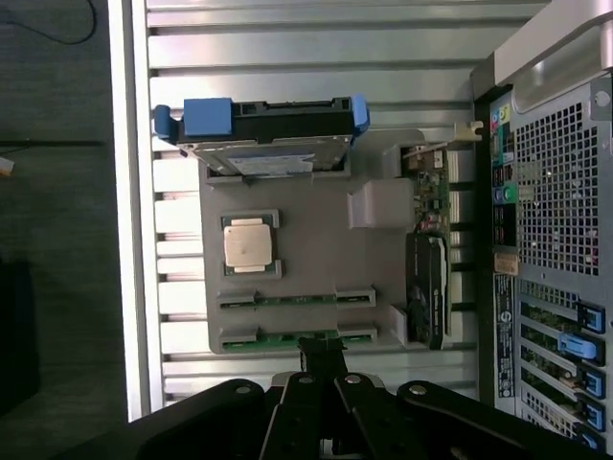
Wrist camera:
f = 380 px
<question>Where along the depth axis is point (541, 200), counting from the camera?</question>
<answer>~28.1 cm.</answer>
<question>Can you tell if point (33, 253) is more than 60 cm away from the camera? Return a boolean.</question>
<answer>True</answer>
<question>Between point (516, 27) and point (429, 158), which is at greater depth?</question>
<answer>Point (516, 27).</answer>
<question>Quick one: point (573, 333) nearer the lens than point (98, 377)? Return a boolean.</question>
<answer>True</answer>
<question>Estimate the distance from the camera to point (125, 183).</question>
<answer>~36.7 cm.</answer>
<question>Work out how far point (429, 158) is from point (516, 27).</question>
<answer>~19.6 cm.</answer>
